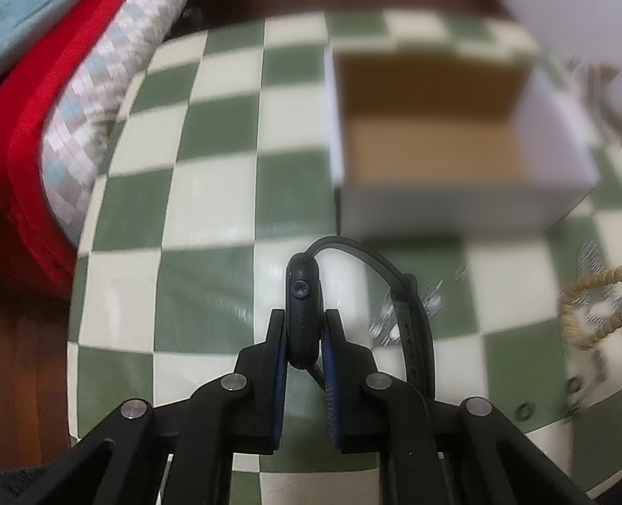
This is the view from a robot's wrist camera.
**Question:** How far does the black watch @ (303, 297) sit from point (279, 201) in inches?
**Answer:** 6.0 inches

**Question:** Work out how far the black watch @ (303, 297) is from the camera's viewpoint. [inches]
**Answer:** 4.0 inches

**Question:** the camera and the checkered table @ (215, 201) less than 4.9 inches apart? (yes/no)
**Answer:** no

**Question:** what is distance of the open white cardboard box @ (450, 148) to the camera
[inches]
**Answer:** 9.8 inches

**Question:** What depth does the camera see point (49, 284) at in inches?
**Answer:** 16.8 inches

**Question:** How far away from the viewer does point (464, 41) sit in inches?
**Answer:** 12.1 inches

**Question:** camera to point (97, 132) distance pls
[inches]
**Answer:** 12.2 inches

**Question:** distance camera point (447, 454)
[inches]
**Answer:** 2.6 inches

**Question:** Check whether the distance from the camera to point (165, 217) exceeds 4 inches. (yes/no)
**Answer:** yes

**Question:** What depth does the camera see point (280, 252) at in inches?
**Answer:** 9.0 inches

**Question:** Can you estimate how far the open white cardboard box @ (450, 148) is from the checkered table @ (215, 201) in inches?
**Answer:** 7.8 inches

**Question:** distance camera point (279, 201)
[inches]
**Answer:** 9.6 inches

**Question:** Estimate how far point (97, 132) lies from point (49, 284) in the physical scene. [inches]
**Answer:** 11.8 inches

